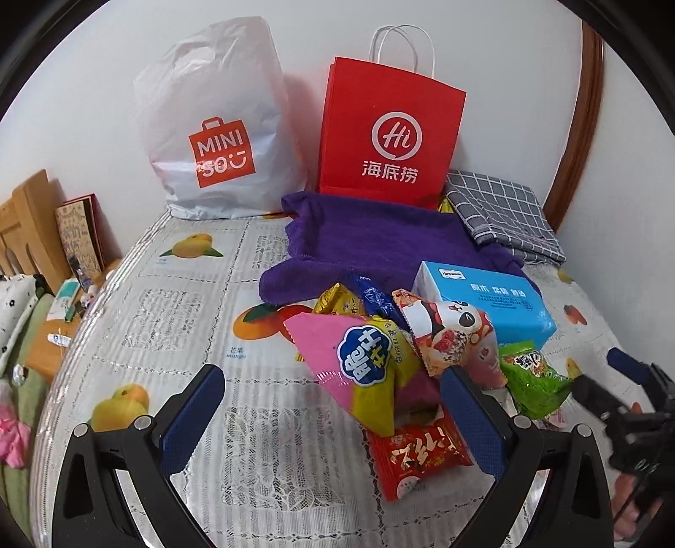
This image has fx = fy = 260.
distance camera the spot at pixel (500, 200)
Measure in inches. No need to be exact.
19 inches
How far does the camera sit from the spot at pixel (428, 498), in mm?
124 millimetres
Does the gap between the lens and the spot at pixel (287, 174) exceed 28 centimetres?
yes
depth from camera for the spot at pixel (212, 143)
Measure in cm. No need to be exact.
30 centimetres
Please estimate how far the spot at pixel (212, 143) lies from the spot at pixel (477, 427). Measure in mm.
410 millimetres
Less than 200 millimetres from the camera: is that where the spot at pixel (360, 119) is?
no
